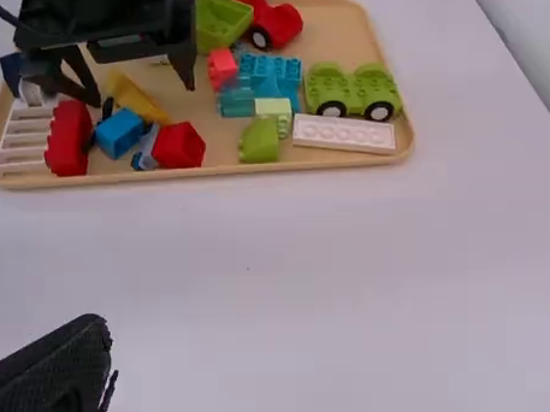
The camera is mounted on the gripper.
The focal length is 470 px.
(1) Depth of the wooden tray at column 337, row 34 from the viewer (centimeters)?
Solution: 56.1 centimeters
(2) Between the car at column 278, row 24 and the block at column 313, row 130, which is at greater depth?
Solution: the car
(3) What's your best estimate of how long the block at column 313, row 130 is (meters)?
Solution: 0.095 meters
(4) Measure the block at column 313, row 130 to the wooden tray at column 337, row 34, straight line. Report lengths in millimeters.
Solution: 173 millimeters
